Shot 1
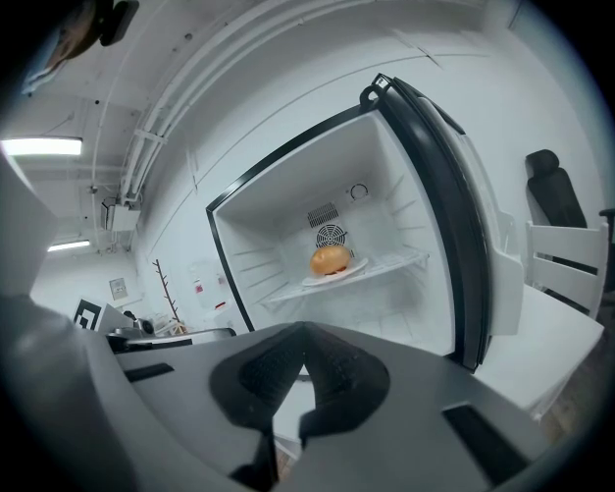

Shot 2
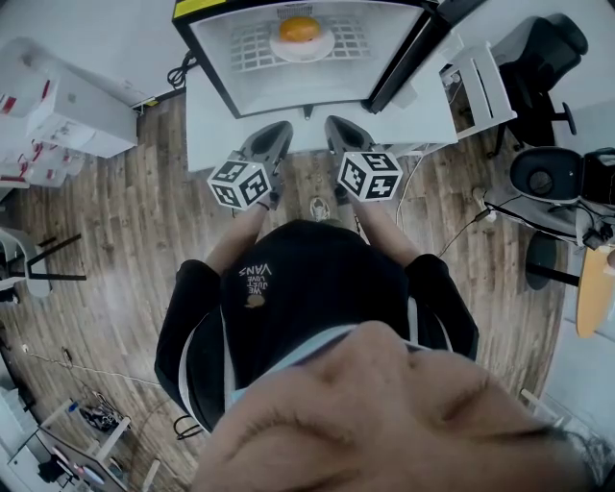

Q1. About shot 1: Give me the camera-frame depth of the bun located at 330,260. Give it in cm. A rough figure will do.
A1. 30 cm.

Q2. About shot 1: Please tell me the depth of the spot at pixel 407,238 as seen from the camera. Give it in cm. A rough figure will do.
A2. 28 cm.

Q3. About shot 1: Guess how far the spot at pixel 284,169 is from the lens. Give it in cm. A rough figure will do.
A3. 25 cm.

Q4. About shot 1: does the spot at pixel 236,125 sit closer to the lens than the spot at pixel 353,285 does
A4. No.

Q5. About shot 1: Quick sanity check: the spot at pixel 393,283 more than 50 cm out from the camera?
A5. No.

